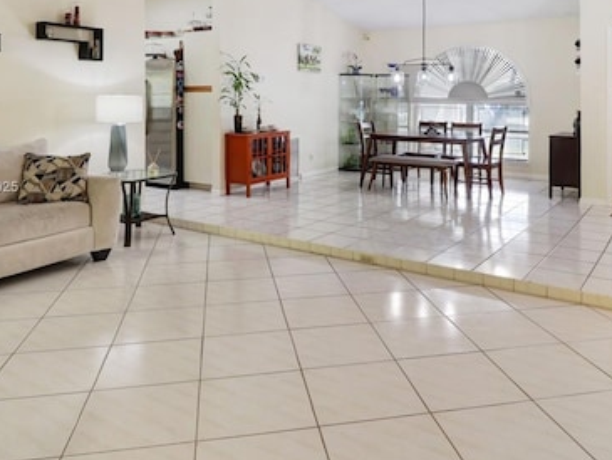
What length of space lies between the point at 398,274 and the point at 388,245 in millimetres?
523

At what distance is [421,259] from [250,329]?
1558 millimetres

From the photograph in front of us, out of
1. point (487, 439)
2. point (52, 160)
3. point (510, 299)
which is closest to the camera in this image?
point (487, 439)

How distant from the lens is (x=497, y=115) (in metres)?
9.21

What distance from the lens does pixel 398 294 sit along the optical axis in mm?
3641

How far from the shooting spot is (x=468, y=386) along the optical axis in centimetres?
246

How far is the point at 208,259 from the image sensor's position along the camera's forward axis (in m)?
4.53

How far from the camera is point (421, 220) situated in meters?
5.52

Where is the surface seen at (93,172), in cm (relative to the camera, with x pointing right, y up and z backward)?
(-197, 55, -554)

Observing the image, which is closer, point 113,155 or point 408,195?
point 113,155

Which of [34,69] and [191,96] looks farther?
[191,96]

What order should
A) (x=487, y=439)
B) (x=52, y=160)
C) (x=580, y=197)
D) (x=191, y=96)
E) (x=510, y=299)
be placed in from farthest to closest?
(x=191, y=96) → (x=580, y=197) → (x=52, y=160) → (x=510, y=299) → (x=487, y=439)

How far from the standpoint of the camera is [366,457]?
2001 mm

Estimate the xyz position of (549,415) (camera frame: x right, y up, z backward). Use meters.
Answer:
(0.92, -0.70, -2.21)

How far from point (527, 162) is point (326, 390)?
750 cm

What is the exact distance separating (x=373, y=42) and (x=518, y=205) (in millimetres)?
5006

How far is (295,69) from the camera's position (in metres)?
8.41

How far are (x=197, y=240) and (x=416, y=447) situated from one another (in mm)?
3445

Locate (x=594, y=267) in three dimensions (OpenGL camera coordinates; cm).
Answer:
(197, -26, -390)

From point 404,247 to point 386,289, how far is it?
33.0 inches

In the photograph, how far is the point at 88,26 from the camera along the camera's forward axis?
523 cm

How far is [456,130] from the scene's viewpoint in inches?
365

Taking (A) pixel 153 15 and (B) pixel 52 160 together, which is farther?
(A) pixel 153 15
